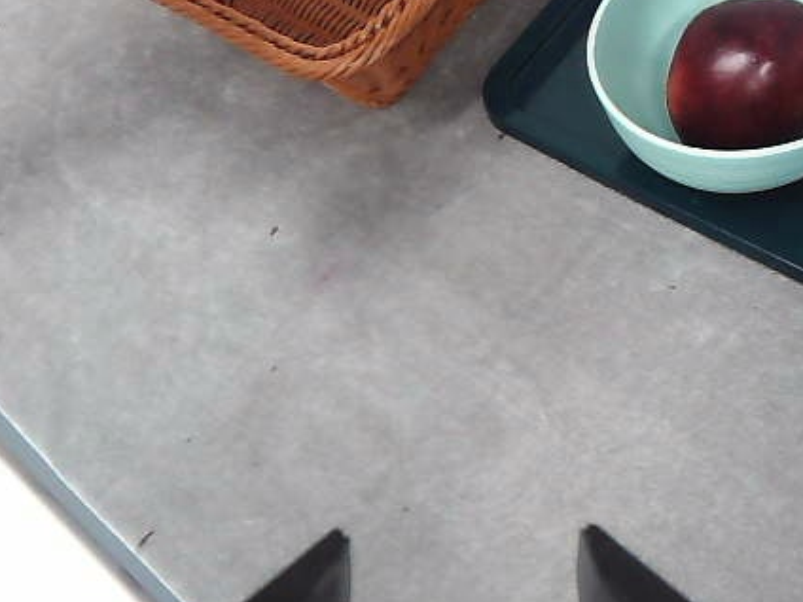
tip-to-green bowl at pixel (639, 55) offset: Right by 7.7 cm, then up by 5.7 cm, then forward by 28.8 cm
